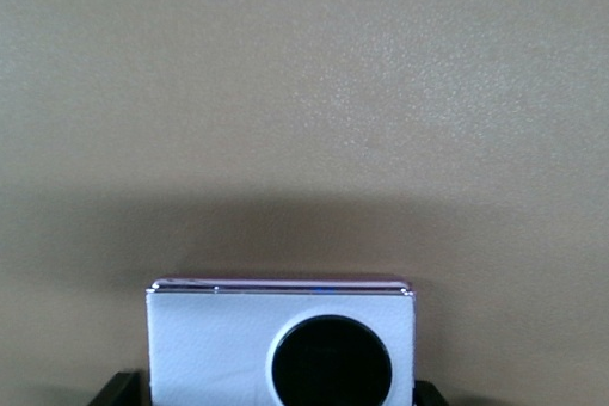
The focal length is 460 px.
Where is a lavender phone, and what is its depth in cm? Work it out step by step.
Pixel: (282, 385)
Edge pixels: (151, 384), (412, 384)
Apparent span = 412 - 151 = 261 px
True span ≈ 7.1 cm
Distance from the camera = focal length · true span / apparent span = 460 · 7.1 / 261 = 12.5 cm
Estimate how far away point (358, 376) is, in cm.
12.2
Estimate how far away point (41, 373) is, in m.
0.15
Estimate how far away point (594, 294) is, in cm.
13.1
